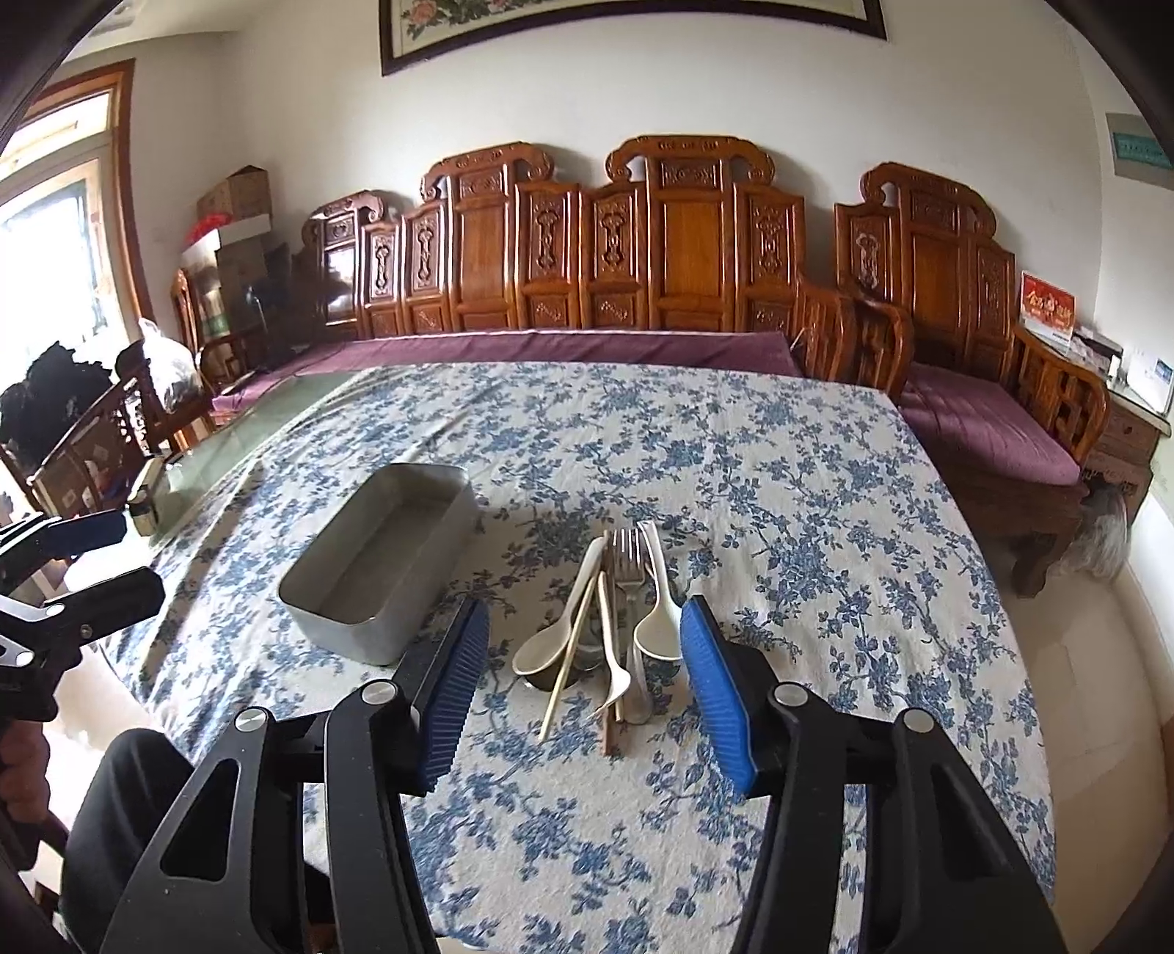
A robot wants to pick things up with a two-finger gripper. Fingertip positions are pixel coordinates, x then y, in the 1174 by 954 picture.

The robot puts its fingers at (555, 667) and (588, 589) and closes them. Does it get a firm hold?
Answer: No

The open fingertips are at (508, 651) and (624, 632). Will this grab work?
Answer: Yes

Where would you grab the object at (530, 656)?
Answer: [[522, 630], [624, 622]]

